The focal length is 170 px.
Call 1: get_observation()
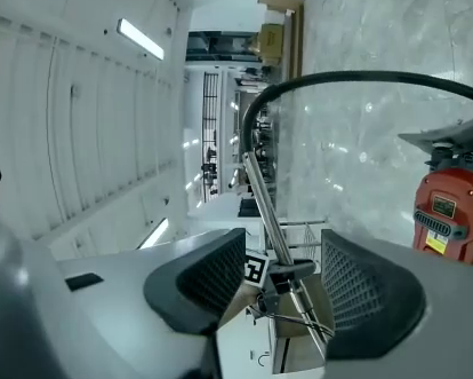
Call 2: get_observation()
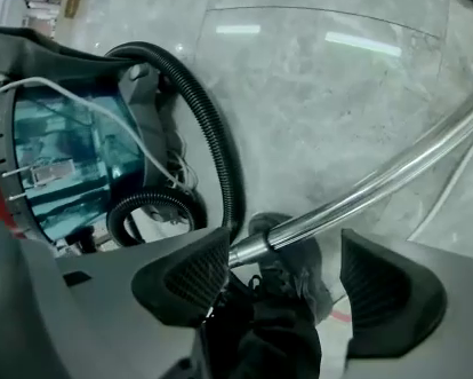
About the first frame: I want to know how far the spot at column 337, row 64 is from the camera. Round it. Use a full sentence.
The camera sees the spot at column 337, row 64 at a depth of 4 ft.
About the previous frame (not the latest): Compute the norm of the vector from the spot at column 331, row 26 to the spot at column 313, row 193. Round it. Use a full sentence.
The spot at column 331, row 26 and the spot at column 313, row 193 are 7 ft apart.
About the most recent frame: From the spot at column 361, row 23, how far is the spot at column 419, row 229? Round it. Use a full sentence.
As the crow flies, the spot at column 361, row 23 to the spot at column 419, row 229 is 1 ft.
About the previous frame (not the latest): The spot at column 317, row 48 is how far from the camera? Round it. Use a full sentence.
From the look of it, the spot at column 317, row 48 is 6 ft from the camera.
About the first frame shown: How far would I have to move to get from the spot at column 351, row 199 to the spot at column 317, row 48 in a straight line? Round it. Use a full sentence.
The spot at column 351, row 199 and the spot at column 317, row 48 sit about 7 ft from each other.
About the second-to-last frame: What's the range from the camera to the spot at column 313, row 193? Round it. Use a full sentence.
The distance between the lens and the spot at column 313, row 193 is 8 ft.
